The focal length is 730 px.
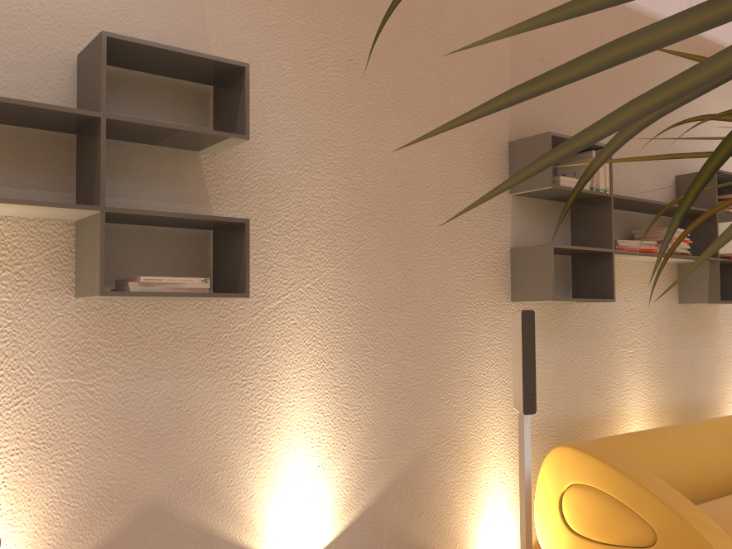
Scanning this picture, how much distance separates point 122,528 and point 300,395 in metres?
0.79

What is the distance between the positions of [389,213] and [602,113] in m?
1.68

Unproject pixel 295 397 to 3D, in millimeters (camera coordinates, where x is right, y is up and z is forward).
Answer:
(-272, -474, 2814)

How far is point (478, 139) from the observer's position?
3496 millimetres

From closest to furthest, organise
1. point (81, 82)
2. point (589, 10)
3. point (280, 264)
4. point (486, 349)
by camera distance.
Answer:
point (589, 10) < point (81, 82) < point (280, 264) < point (486, 349)

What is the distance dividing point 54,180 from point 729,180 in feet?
13.1

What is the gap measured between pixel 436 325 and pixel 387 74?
1.12m

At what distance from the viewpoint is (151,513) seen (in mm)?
2453

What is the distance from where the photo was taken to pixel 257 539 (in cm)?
269

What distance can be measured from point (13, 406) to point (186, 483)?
25.1 inches

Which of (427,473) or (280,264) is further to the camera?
(427,473)

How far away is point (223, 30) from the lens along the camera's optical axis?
271 centimetres

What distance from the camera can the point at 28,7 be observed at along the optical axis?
230 cm

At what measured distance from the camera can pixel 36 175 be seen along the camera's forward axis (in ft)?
7.51

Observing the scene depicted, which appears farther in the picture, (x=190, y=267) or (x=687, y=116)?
(x=687, y=116)

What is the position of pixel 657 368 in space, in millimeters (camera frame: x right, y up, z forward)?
(1717, -551, 4319)

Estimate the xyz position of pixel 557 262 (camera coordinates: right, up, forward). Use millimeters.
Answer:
(993, 60, 3808)

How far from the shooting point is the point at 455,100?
342 cm

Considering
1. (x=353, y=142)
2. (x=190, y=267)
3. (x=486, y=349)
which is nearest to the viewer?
(x=190, y=267)

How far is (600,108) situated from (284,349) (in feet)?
7.89

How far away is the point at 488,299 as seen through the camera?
3.49m

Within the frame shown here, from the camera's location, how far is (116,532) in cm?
238
